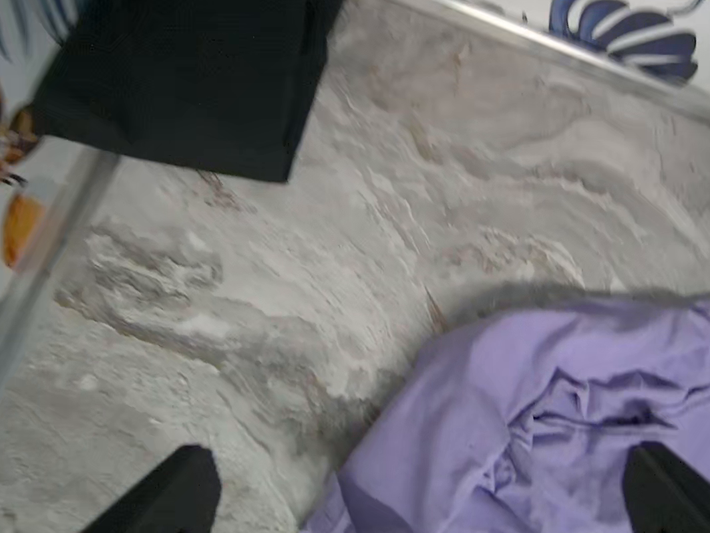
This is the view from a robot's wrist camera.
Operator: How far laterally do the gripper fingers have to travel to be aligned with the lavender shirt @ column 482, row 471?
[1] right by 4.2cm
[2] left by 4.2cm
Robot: 1
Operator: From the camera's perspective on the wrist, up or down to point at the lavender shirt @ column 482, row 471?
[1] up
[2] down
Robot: 2
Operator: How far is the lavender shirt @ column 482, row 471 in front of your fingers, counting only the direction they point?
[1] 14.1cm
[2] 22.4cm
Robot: 1
